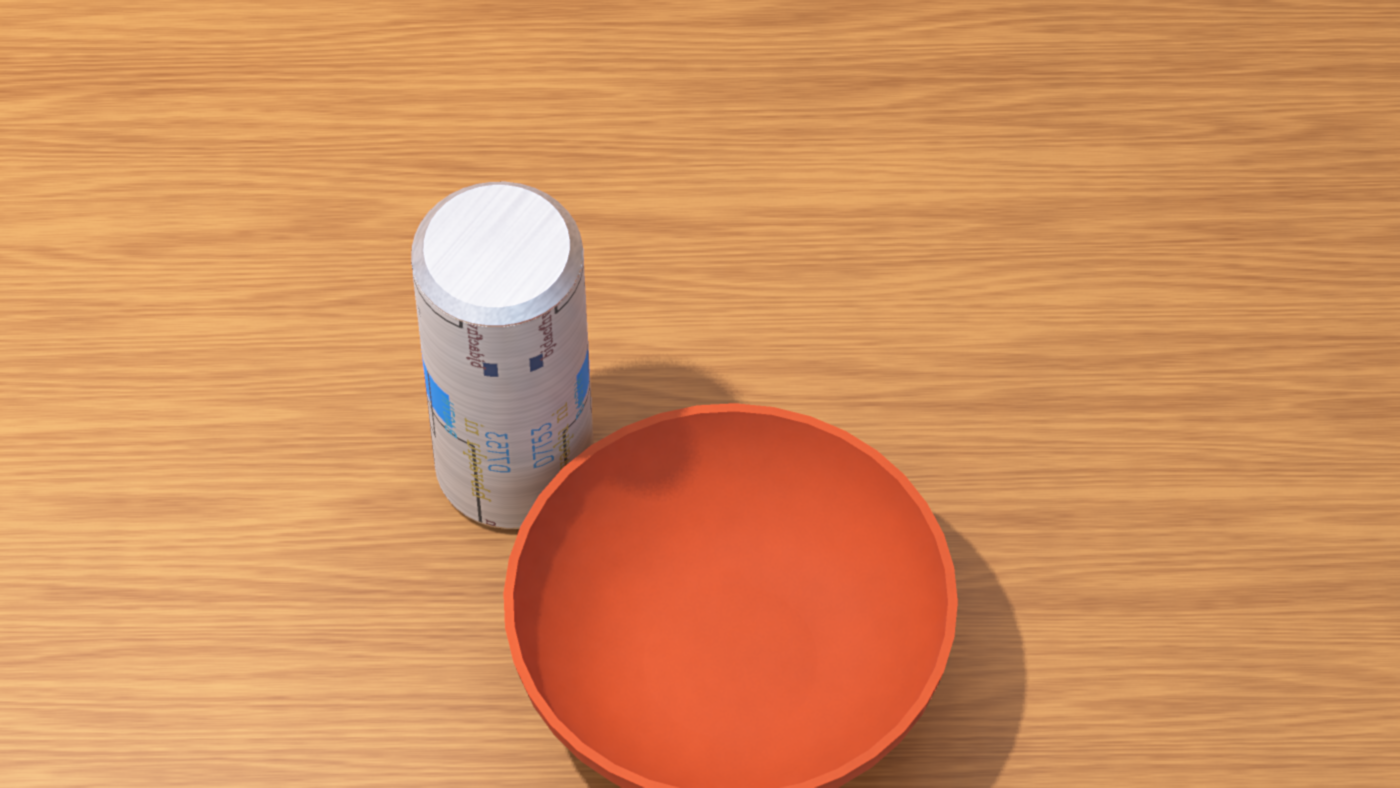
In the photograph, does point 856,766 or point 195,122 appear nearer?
point 856,766

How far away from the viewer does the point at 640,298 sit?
1520 millimetres

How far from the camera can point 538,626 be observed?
142.6 cm

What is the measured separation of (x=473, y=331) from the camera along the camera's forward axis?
4.480 feet

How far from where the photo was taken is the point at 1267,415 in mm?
1494

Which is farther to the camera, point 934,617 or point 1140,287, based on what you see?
point 1140,287

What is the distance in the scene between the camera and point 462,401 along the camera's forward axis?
4.611 feet

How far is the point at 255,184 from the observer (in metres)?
1.545

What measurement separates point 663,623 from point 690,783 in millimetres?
63

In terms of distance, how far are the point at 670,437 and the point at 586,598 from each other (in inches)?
2.32

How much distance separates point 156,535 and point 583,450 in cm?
14.6

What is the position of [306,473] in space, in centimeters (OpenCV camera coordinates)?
(-13.1, 2.6, 148.5)

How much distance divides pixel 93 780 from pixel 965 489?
30.2 centimetres

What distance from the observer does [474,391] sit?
1397mm

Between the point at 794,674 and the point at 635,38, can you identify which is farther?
the point at 635,38

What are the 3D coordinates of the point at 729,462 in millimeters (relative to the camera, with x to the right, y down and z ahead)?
(10, 22, 1457)

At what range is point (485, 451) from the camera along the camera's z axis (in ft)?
4.682

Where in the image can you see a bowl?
(730, 602)
